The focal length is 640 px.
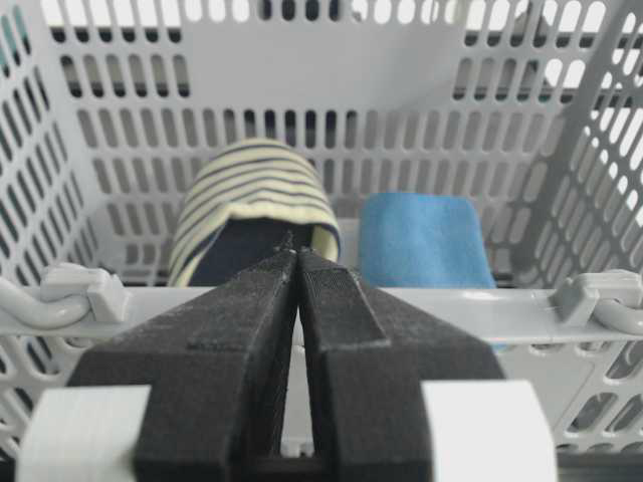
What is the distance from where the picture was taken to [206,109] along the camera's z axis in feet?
1.727

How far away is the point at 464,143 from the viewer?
21.43 inches

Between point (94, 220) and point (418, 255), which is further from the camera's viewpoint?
point (94, 220)

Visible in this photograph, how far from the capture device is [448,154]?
54.1 centimetres

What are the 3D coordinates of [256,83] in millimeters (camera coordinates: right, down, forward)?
(-42, -122, 510)

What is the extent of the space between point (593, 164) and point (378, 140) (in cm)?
16.8

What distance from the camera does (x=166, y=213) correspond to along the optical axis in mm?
574

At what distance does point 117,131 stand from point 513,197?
0.344m

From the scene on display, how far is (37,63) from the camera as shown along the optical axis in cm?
45.9

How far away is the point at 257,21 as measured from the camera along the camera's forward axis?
0.473m

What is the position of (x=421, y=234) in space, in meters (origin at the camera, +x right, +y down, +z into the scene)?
(0.077, -0.002, 0.441)

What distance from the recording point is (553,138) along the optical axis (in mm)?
534

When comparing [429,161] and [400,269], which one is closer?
[400,269]

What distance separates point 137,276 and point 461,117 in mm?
317

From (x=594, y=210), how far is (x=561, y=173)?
0.060m

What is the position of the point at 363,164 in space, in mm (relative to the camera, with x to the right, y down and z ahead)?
(46, -63, 553)

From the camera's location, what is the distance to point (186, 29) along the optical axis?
0.475 meters

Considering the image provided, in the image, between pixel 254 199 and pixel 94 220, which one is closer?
pixel 254 199

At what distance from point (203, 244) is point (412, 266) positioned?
0.134 metres

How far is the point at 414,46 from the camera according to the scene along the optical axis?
1.607 feet

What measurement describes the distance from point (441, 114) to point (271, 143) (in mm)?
141
